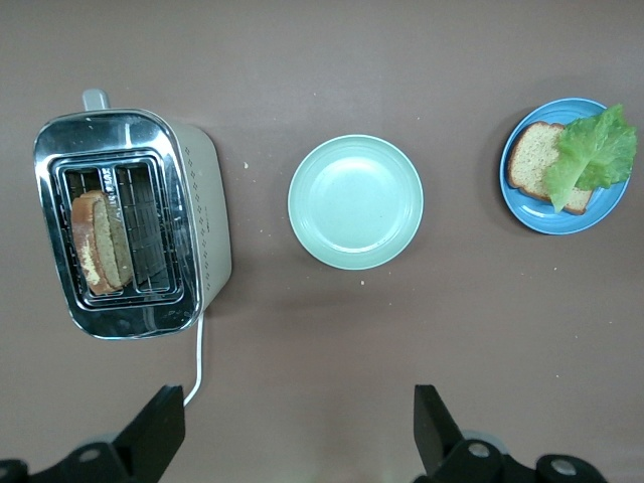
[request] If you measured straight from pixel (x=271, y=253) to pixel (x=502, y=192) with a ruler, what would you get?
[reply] about 0.362m
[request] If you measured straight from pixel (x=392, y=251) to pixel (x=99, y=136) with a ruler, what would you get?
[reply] about 0.407m
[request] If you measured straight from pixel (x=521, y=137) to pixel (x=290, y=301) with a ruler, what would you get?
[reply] about 0.427m
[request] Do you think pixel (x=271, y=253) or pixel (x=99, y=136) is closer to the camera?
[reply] pixel (x=99, y=136)
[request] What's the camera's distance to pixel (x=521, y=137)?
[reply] about 0.564m
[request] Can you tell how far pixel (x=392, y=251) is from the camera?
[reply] about 0.594m
